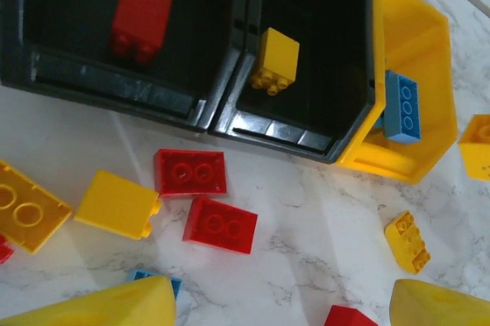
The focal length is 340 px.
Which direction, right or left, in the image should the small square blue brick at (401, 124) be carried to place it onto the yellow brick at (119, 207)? left
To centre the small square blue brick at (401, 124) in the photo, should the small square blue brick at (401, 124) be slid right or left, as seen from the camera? left
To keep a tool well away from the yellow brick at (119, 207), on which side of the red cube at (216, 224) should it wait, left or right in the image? right
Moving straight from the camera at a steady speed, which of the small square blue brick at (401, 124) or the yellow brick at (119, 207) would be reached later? the small square blue brick
